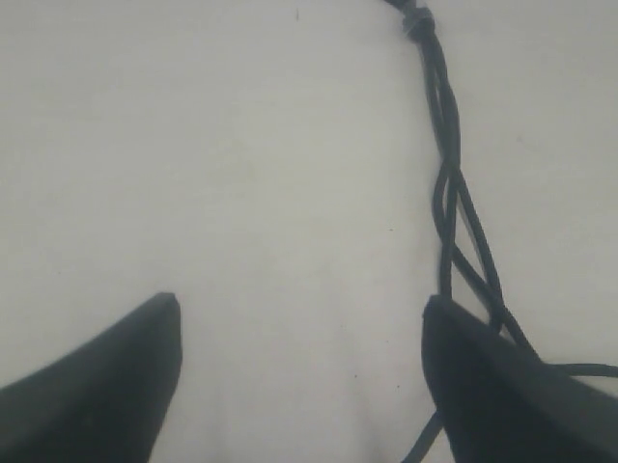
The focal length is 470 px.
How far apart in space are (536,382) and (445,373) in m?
0.03

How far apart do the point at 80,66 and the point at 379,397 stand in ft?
1.10

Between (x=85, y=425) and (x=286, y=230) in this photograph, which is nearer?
(x=85, y=425)

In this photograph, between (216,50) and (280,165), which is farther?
(216,50)

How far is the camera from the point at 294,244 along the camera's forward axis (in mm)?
301

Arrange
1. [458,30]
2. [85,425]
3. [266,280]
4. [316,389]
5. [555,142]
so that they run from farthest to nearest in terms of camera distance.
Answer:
[458,30], [555,142], [266,280], [316,389], [85,425]

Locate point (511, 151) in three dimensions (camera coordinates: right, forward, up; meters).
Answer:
(0.159, 0.374, 0.046)

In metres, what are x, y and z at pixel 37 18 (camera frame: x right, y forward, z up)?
(-0.235, 0.417, 0.166)

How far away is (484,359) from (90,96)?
0.36 m

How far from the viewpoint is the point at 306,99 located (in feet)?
1.27

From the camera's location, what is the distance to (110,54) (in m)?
0.40

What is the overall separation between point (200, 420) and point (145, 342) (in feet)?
0.52

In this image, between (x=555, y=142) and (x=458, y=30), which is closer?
(x=555, y=142)

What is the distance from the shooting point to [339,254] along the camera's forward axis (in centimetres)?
30.0

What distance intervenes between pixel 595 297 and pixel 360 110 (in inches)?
8.31

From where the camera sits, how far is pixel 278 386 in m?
0.25

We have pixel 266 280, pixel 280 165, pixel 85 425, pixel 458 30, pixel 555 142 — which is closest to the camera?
pixel 85 425

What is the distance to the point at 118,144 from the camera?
337 mm

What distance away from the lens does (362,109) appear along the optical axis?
387mm

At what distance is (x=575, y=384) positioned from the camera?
7.5 centimetres

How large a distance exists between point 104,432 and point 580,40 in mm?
553

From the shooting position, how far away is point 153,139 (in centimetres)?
34.4

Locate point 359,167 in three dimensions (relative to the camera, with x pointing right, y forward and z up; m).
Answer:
(0.038, 0.348, 0.031)
